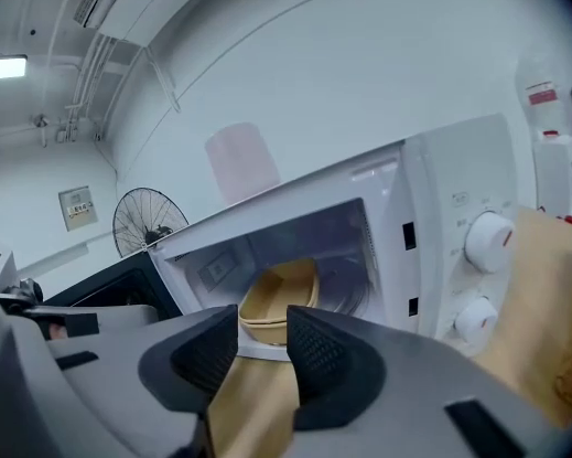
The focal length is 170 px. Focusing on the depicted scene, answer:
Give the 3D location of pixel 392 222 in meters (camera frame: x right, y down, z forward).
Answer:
(0.091, -0.005, 0.133)

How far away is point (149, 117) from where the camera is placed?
1.293 meters

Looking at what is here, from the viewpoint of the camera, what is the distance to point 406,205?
0.125m

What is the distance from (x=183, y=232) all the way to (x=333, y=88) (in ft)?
3.551

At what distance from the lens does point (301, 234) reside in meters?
0.432

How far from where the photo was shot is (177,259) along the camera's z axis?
9.81 inches

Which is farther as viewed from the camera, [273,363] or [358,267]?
[358,267]

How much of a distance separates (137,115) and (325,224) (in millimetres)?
2574

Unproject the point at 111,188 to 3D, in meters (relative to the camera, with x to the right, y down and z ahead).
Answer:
(-2.740, -0.664, 1.778)

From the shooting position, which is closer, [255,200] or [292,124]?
[255,200]

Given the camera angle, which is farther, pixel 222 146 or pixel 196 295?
pixel 196 295

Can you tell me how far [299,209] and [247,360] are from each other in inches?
11.48

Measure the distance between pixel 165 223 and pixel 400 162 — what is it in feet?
4.085

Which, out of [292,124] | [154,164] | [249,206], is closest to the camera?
[249,206]

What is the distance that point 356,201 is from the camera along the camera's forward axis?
0.138m

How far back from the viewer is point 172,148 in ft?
4.194

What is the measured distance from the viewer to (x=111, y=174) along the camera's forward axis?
179.4cm

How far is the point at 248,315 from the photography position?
243mm

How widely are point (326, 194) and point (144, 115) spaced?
2415 millimetres

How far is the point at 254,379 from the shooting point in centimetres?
21.6

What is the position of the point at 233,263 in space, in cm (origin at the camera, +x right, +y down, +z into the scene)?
(-14.2, 9.4, 43.2)

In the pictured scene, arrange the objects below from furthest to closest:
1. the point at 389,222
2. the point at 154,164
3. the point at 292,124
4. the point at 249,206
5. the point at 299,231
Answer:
the point at 154,164 > the point at 292,124 > the point at 299,231 > the point at 249,206 > the point at 389,222

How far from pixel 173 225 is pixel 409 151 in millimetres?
1218
